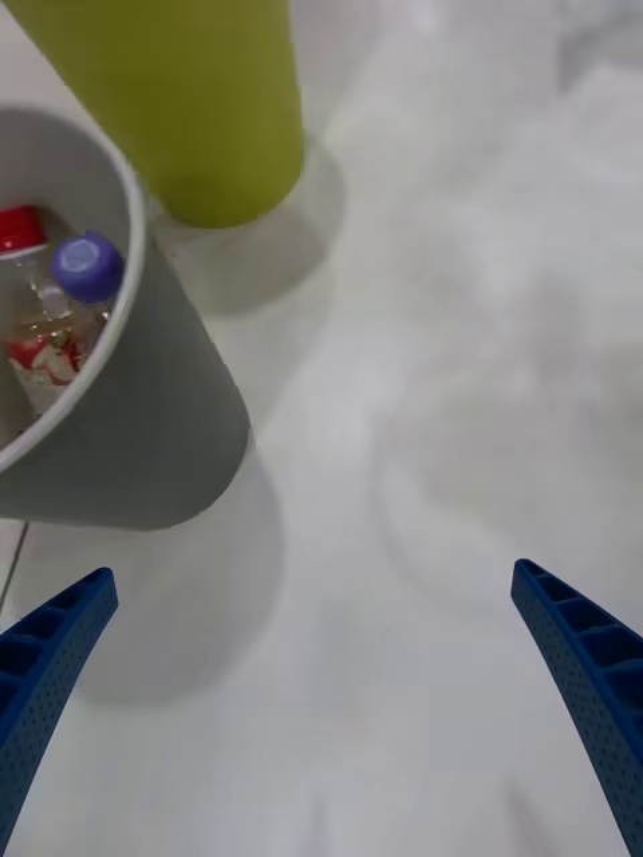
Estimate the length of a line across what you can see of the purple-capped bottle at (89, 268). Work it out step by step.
Real size: about 3.1 cm
Endpoints: (65, 290), (114, 247)
Apparent size = sqrt((114 - 65)^2 + (290 - 247)^2) = 65 px
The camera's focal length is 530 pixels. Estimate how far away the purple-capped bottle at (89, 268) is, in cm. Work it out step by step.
Depth = focal length * real size / apparent size = 530 * 3.1 / 65 = 25.3 cm
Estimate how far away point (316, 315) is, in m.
0.448
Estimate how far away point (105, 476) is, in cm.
25.6
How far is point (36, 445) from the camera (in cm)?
19.9
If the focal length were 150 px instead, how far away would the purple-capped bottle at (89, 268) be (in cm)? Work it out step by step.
Depth = focal length * real size / apparent size = 150 * 3.1 / 65 = 7.2 cm
